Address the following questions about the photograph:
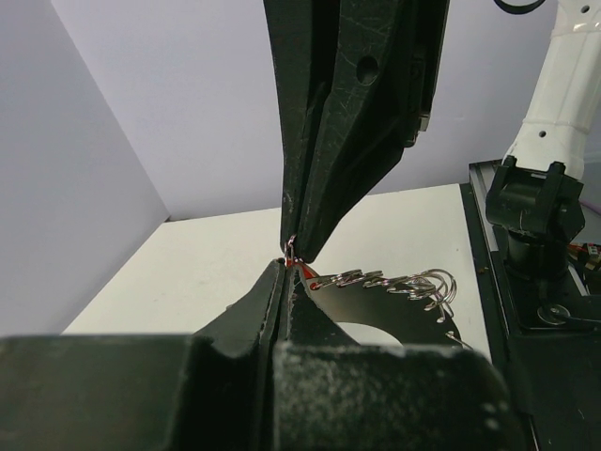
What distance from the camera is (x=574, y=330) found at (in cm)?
38.9

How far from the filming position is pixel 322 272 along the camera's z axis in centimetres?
59.6

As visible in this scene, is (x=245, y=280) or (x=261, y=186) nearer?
(x=245, y=280)

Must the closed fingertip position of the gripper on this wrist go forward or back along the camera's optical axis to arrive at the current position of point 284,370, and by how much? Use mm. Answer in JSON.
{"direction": "back", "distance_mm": 116}

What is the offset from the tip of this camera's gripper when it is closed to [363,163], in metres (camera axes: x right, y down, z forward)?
(0.033, -0.045, 0.010)

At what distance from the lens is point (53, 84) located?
0.708 meters

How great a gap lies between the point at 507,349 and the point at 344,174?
0.357 m

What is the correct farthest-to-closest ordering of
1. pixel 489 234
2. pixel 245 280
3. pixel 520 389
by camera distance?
pixel 245 280 → pixel 489 234 → pixel 520 389

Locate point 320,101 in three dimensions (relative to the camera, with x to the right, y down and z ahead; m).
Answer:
(0.009, -0.051, 0.147)

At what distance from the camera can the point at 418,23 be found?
0.444ft

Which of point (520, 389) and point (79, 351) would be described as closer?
point (79, 351)

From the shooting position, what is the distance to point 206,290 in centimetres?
64.9

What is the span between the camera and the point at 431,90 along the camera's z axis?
16.4 cm

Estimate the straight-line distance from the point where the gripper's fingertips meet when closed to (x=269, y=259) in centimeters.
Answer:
52.2

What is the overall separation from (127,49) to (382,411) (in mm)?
886

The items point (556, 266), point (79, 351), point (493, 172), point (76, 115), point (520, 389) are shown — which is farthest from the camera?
point (76, 115)

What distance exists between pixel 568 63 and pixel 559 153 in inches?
3.49

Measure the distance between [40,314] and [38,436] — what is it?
78.2 cm

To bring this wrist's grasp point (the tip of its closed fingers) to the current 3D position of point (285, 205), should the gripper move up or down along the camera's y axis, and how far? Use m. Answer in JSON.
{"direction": "up", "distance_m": 0.028}

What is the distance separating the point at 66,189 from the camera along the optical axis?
0.721 meters

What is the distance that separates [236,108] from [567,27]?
56.7 cm

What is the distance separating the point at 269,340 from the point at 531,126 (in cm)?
42.0

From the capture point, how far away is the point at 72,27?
29.26 inches

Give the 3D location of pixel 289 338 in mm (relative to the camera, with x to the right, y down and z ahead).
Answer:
(-2, 22, 76)

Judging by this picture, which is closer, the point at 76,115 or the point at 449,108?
the point at 449,108

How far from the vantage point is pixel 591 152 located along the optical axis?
25.02 inches

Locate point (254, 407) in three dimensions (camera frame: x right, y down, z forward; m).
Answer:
(-0.007, 0.027, 0.055)
